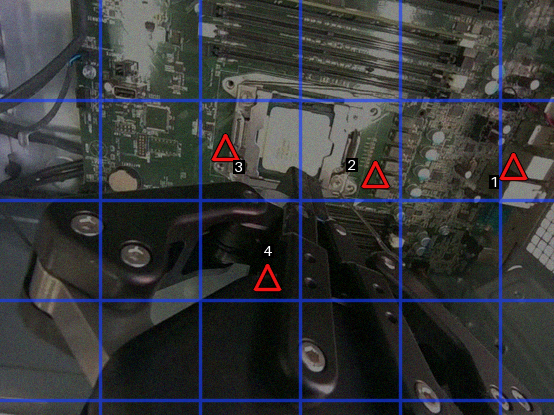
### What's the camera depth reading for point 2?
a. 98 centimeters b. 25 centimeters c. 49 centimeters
b

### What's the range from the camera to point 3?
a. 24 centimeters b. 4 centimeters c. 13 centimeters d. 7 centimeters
a

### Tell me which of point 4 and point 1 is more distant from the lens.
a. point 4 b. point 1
b

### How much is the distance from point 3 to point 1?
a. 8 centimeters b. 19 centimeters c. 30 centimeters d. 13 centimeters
b

